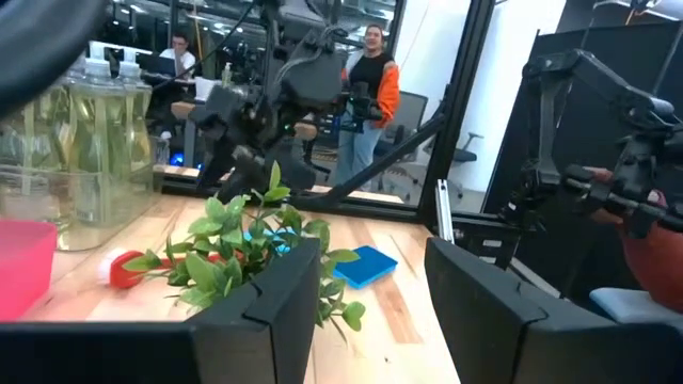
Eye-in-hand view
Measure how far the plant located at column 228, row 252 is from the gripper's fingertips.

About 15.9 centimeters

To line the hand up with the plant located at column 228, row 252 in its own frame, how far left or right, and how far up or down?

Left: 9.0 centimeters / down: 6.4 centimeters

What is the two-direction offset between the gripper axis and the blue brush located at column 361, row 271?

Right: 1.3 centimeters / down: 21.4 centimeters

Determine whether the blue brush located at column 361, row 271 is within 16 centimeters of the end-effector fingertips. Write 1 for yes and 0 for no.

0

